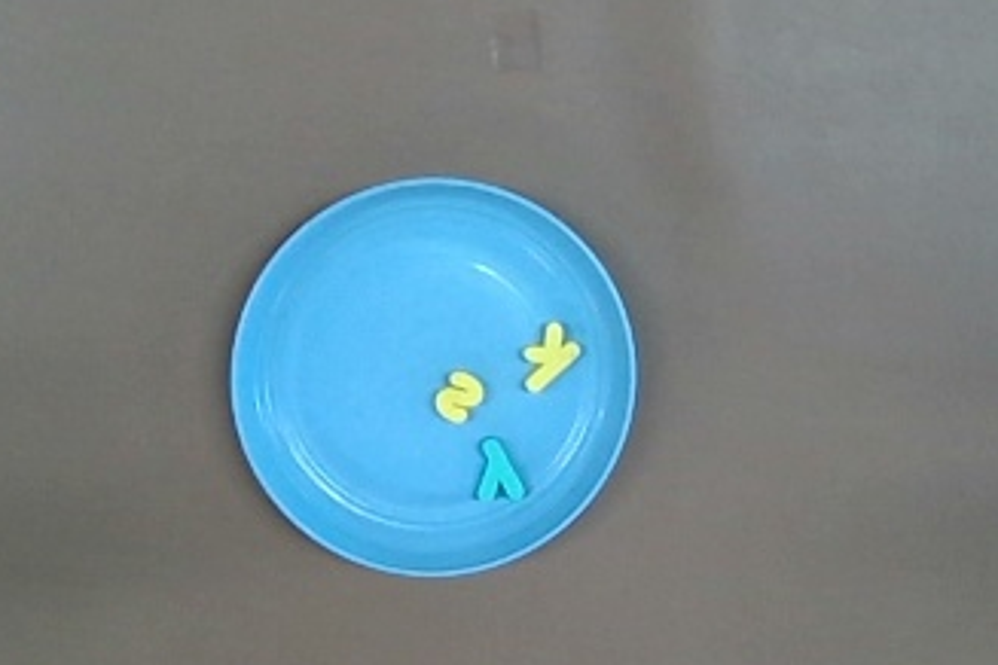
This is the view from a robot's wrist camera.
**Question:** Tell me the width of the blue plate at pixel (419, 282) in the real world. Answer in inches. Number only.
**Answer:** 8

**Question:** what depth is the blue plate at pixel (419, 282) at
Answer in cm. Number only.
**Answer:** 60

